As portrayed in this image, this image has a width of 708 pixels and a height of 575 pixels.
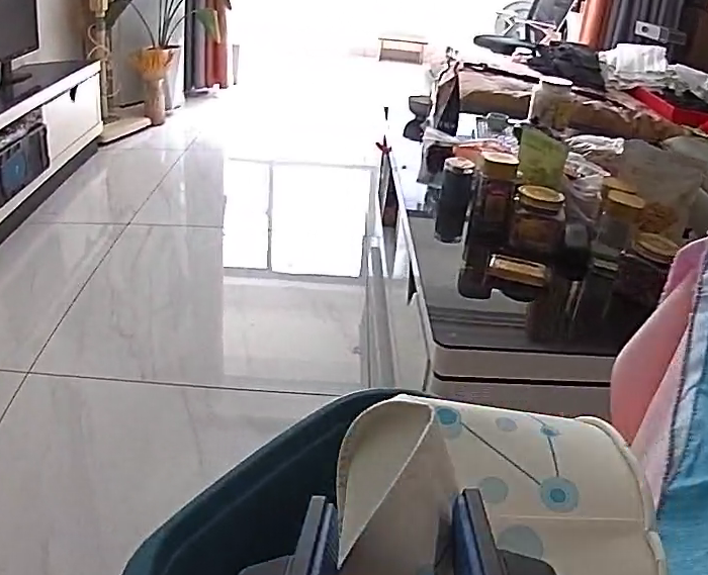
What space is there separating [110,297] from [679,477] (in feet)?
5.273

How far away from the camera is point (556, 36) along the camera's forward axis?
363.1 cm

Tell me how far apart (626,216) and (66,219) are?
1.798 meters

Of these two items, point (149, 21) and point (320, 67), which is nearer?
point (149, 21)

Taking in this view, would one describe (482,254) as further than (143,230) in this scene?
No

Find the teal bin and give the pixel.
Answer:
(174, 561)

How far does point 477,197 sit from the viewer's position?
114.2 centimetres

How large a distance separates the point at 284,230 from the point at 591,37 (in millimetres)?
2479

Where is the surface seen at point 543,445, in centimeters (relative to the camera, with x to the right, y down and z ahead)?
(4.8, 4.0, 15.1)

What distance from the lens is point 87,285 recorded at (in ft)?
5.441

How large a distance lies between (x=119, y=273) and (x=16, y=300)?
320 mm

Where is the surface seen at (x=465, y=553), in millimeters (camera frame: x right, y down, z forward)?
(20, 47, 102)

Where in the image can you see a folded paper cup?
(496,498)

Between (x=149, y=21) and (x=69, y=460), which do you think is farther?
(x=149, y=21)

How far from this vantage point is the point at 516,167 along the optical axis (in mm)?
1101

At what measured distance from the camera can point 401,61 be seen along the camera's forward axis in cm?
465.2

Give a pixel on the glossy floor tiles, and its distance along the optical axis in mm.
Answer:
(144, 308), 1585 mm

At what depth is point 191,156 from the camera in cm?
263.1

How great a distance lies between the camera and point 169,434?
3.915ft

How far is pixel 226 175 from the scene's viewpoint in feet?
8.072
